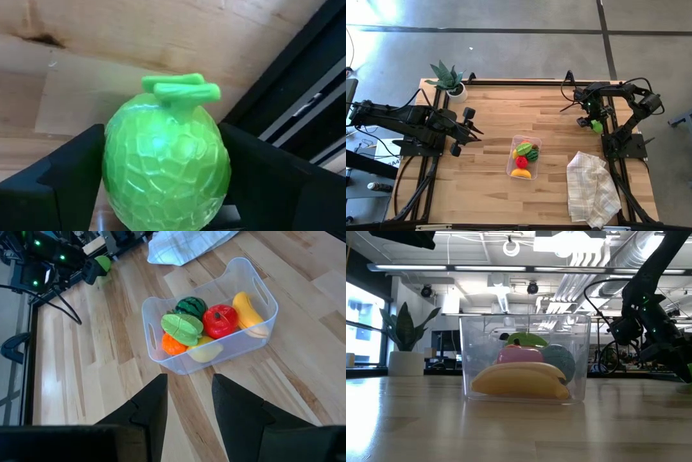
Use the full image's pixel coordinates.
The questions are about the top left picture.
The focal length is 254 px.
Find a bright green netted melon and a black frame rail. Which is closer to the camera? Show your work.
Bright green netted melon: pixel (167, 160), depth ≈ 7.7 cm
Black frame rail: pixel (322, 106), depth ≈ 10.5 cm
Compare the depths: 7.7 < 10.5
Answer: bright green netted melon
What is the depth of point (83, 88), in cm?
10.1
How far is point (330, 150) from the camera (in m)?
0.137
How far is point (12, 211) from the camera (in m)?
0.043
